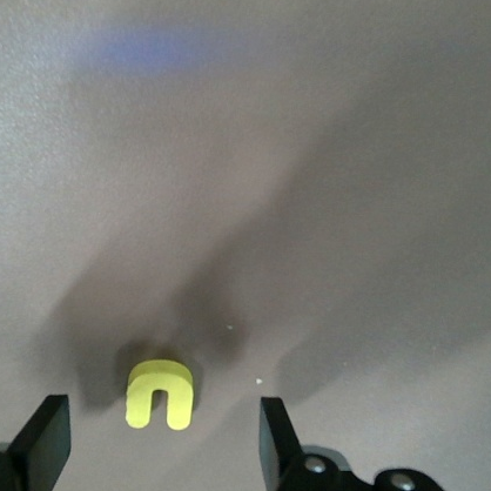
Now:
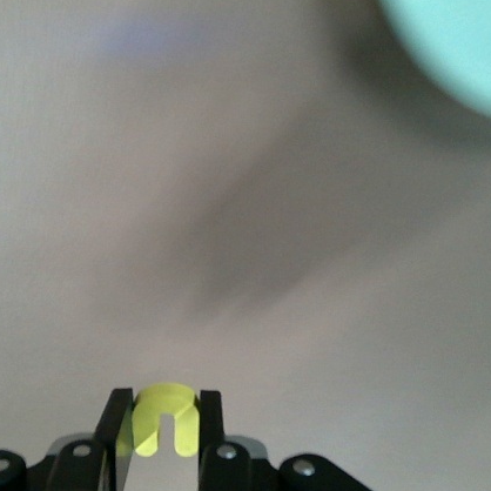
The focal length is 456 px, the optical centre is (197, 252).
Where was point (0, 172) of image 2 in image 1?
out of view
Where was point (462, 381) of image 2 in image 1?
out of view
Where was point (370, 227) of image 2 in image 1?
out of view
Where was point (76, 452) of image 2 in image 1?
on the gripper
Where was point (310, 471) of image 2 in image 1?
on the gripper
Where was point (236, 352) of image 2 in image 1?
[307, 297]
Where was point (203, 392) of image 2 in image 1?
on the gripper
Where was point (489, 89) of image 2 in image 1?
out of view
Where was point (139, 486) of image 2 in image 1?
out of view
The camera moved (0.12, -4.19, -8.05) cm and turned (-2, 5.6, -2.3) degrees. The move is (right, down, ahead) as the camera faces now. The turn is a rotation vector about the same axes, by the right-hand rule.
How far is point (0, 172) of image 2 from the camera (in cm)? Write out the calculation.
Same point in image 1: out of view, so can't triangulate
Depth by eye: about 19.0 cm
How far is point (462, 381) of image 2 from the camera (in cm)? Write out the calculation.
Same point in image 1: out of view, so can't triangulate
Depth by eye: about 26.4 cm
